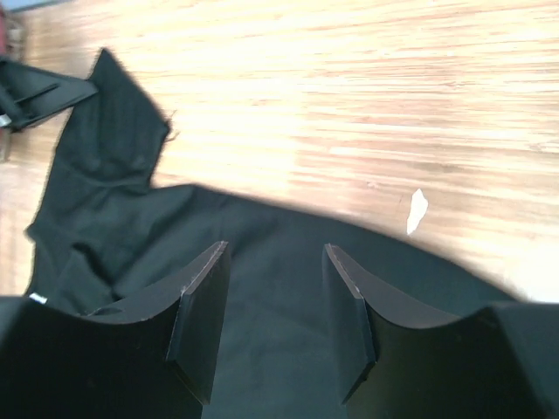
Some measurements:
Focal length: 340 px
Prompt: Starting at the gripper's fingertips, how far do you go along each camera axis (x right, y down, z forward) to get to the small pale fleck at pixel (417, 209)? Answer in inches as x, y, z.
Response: 3.7, -0.7, 3.0

